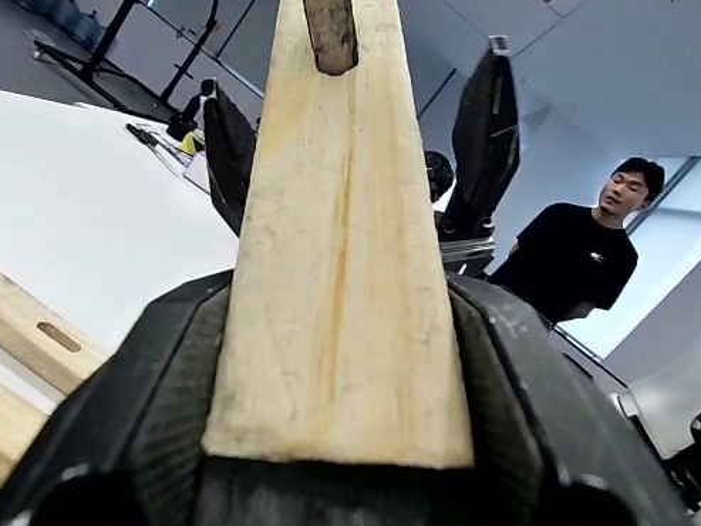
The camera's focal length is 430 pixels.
Depth check: which is nearer the camera, the spot at pixel (693, 363) or the spot at pixel (505, 297)? Return JSON. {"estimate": "spot at pixel (505, 297)"}
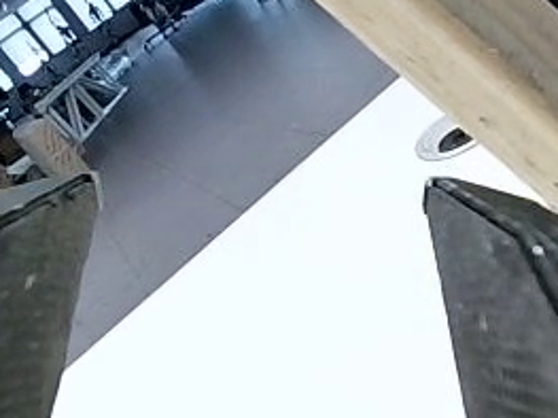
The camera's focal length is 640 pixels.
Depth check: which is nearer the camera, the spot at pixel (79, 194) or the spot at pixel (402, 9)? Return JSON. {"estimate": "spot at pixel (79, 194)"}
